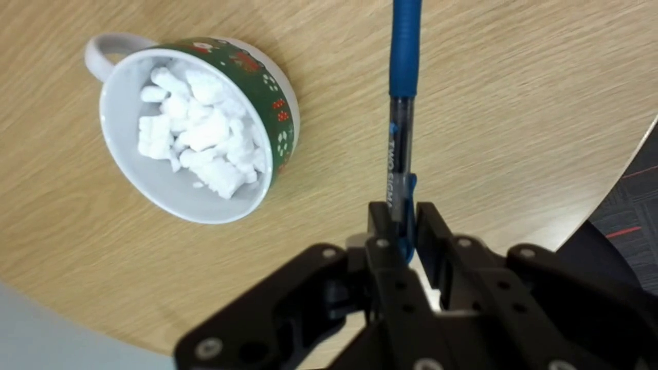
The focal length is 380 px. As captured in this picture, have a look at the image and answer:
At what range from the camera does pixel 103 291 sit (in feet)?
1.726

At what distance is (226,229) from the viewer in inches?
15.75

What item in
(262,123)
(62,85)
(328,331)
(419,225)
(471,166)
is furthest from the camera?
(62,85)

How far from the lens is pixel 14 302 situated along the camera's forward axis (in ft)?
1.935

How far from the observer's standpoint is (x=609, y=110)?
25.1 cm

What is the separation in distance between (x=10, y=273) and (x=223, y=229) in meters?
0.417

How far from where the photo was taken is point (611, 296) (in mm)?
99

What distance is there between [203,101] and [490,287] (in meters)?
0.234

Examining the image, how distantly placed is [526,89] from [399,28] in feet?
0.540

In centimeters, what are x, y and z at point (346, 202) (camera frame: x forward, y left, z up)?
(34.3, -1.3, -1.6)

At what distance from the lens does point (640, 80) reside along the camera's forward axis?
9.39 inches

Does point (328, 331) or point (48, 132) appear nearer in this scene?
point (328, 331)

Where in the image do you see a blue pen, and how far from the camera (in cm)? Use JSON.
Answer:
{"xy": [404, 56], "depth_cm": 13.6}

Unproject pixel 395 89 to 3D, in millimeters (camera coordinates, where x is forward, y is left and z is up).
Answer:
(140, -24, 36)

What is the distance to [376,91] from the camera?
11.23 inches

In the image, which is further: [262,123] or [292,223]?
[292,223]

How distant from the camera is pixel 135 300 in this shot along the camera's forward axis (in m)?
0.515
